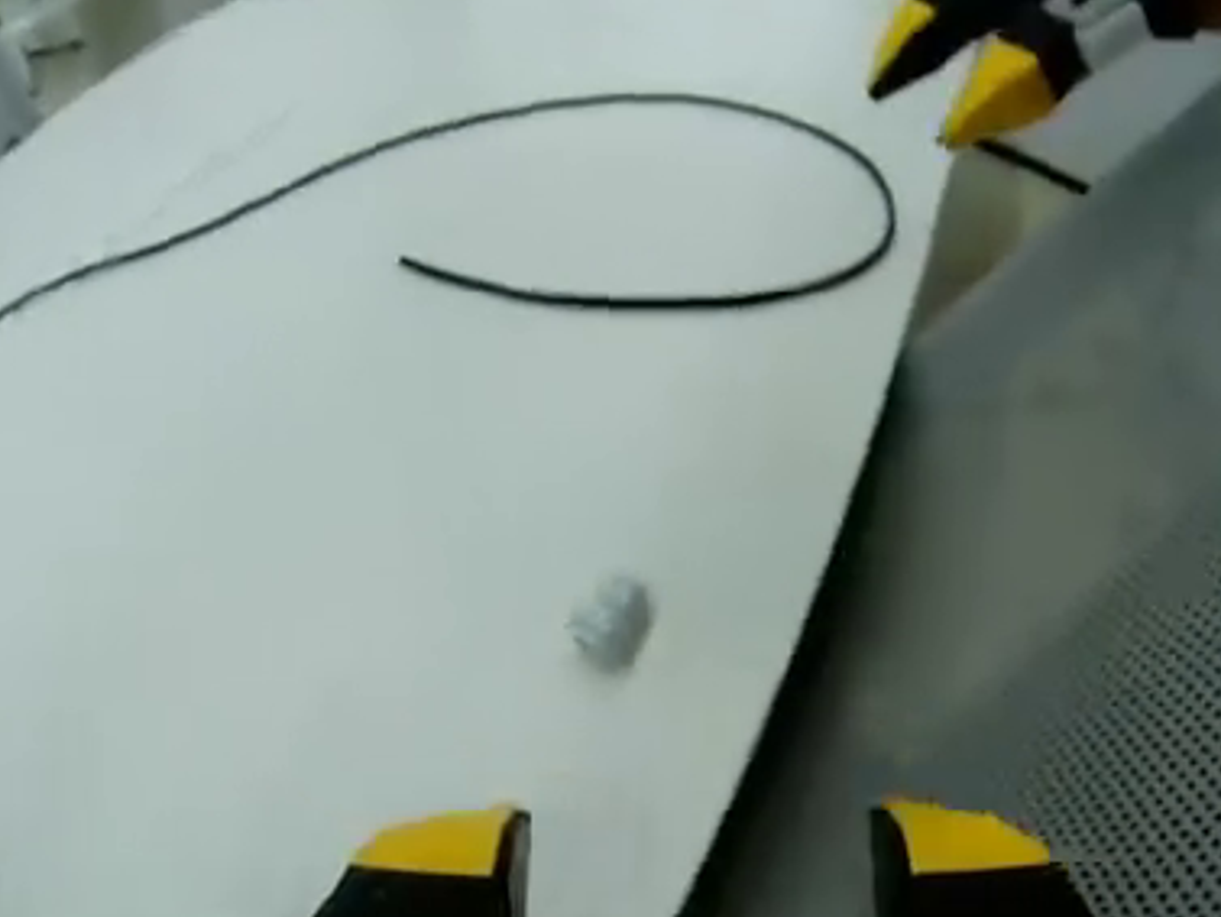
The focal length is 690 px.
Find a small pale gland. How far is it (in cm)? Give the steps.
Pixel: (610, 623)
Edge pixels: (582, 657), (649, 591)
Size in pixels = sqrt((649 - 582)^2 + (657 - 591)^2) = 94 px
Physical size ≈ 3.7 cm
Distance = focal length * physical size / size in pixels = 690 * 3.7 / 94 = 27.2 cm
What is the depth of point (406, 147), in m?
0.43
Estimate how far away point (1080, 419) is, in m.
0.23
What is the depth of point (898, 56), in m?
0.22
